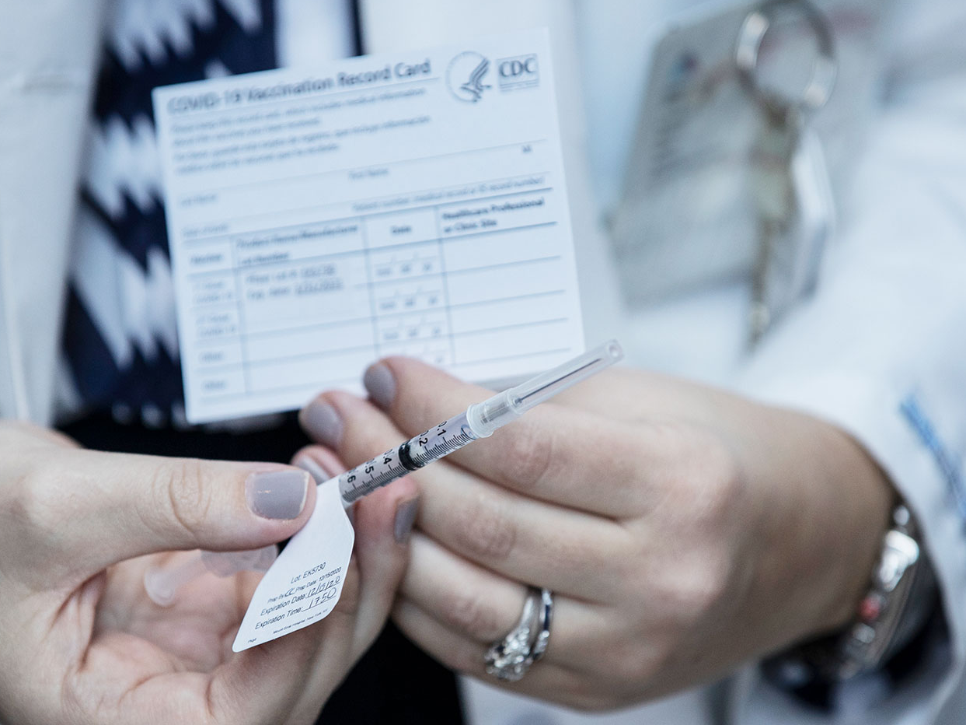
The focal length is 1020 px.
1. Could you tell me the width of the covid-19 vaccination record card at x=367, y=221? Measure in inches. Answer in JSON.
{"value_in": 3.6}
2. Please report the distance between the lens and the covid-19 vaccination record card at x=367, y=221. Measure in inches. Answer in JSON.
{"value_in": 9.2}
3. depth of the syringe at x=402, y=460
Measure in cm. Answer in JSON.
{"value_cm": 21.5}
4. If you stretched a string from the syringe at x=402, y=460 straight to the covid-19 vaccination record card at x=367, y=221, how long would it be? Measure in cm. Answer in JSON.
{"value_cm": 5.8}
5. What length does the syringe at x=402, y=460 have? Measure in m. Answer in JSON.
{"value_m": 0.110}
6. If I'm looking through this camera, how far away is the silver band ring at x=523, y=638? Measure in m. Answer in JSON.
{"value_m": 0.249}
